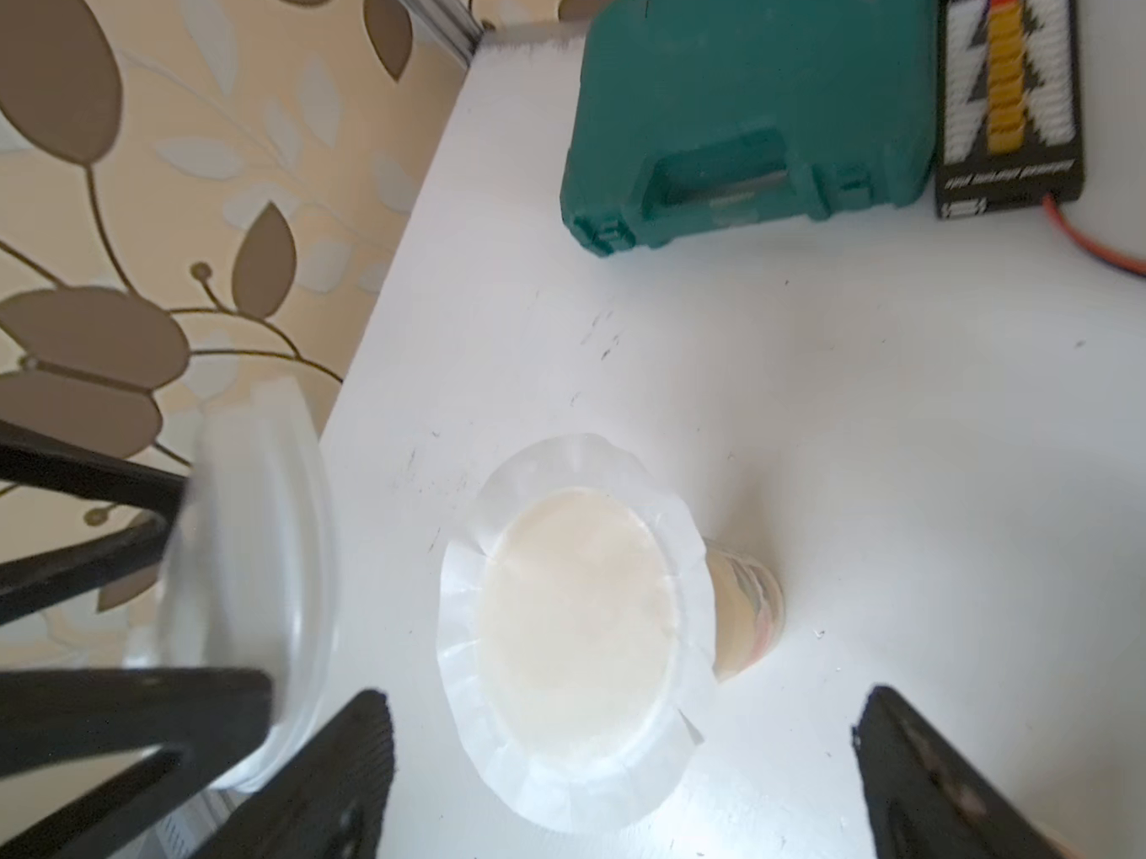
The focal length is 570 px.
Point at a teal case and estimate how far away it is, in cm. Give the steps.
Position in the image: (761, 80)
Edges: (578, 103), (934, 44)
Size in the image = √((934 - 578)² + (103 - 44)²) = 361 px
Actual size ≈ 23.6 cm
Depth = focal length · actual size / size in the image = 570 · 23.6 / 361 = 37.3 cm
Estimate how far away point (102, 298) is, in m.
0.493
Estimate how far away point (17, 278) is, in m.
0.450
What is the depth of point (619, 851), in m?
0.333
